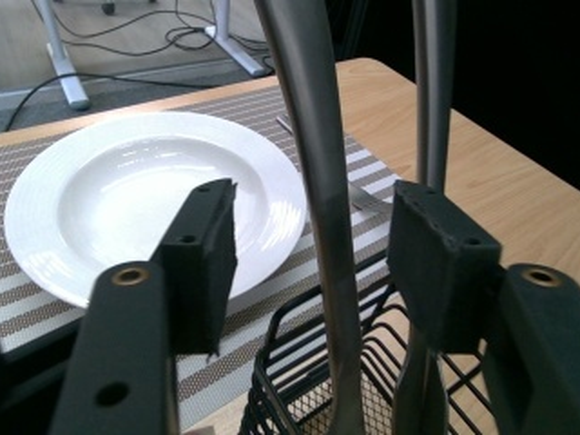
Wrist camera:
what depth is the plate at (111, 198) at
Answer in centimetres.
Around 31.5 cm
what depth is the surface at (120, 33) at
Answer in centimetres.
Around 192.7 cm
what depth is the surface at (196, 225) at
Answer in centimetres.
Around 8.0 cm
what depth is the surface at (550, 261) at
Answer in centimetres.
Around 34.1 cm
what depth is the surface at (35, 60) at
Answer in centimetres.
Around 164.9 cm
what depth is the surface at (182, 408) at
Answer in centimetres.
Around 22.1 cm
